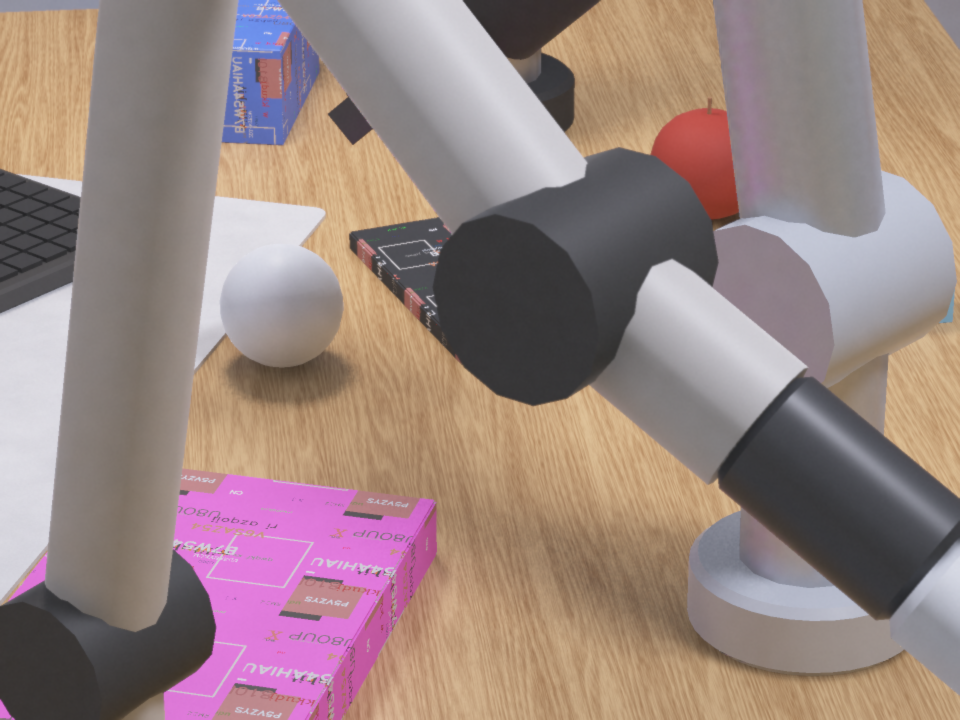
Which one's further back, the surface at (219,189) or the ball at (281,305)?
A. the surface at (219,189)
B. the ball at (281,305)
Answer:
A
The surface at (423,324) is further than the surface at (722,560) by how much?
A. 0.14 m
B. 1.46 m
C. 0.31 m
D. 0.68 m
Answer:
C
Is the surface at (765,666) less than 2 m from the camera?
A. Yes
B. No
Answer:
A
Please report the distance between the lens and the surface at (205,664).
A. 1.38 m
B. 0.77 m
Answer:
A
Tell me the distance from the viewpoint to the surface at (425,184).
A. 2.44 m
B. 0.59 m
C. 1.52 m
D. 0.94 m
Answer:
D
